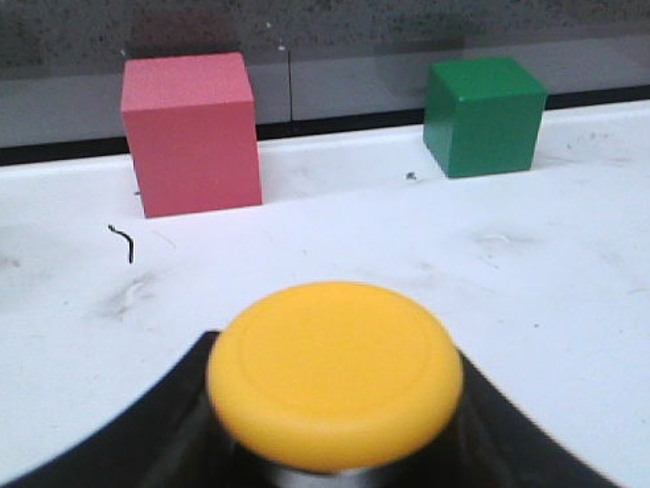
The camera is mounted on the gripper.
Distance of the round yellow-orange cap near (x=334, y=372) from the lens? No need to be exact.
4 in
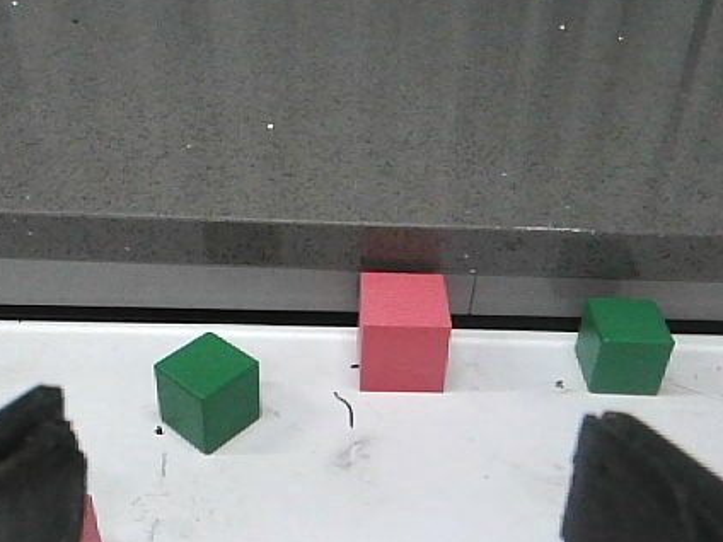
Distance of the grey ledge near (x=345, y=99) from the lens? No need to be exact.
30 in
